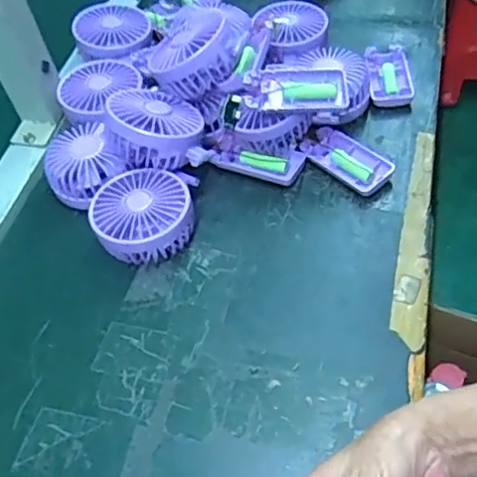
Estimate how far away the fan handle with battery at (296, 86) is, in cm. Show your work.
Endpoints: (245, 86), (348, 90)
Physical size: about 9.5 cm
Size in the image = sqrt((348 - 245)^2 + (90 - 86)^2) = 103 px
Focal length: about 570 px
Distance = focal length * physical size / size in the image = 570 * 9.5 / 103 = 52.6 cm
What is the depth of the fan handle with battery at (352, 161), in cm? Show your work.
Endpoints: (309, 133), (385, 184)
Physical size: about 8.9 cm
Size in the image = sqrt((385 - 309)^2 + (184 - 133)^2) = 92 px
Distance = focal length * physical size / size in the image = 570 * 8.9 / 92 = 55.1 cm
